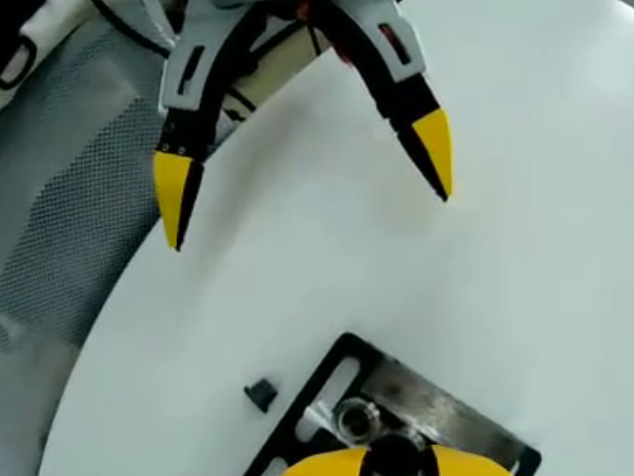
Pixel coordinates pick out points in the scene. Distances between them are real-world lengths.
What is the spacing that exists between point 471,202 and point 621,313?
129mm

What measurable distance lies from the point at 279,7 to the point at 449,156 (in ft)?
0.413

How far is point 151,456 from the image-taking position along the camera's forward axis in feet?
0.628

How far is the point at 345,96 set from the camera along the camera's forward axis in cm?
27.5

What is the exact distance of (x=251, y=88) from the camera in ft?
4.881

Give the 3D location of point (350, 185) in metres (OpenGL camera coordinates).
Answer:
(0.022, 0.036, -0.238)

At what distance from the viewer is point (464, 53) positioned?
278 millimetres

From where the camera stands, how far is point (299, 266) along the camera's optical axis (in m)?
0.221

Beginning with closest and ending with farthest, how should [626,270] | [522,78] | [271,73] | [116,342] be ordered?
[626,270] → [116,342] → [522,78] → [271,73]

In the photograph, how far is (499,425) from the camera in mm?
152

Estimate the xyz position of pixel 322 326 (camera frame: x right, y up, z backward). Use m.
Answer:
(0.003, -0.052, -0.202)

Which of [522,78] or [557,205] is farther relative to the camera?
[522,78]

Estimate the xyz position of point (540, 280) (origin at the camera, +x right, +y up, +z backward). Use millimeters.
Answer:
(137, -23, -183)

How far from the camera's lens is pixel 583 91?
0.239 metres

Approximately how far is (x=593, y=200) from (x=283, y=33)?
1.794 metres

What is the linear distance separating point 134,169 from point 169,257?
0.310 feet

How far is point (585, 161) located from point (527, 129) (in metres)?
0.053

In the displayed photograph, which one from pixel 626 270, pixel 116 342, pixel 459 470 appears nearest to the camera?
pixel 459 470

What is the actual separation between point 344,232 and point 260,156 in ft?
0.316

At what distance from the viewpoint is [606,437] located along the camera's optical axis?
132mm

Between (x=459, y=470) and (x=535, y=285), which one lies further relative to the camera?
(x=535, y=285)

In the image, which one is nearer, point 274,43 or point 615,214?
point 615,214

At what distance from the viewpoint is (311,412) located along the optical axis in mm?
141
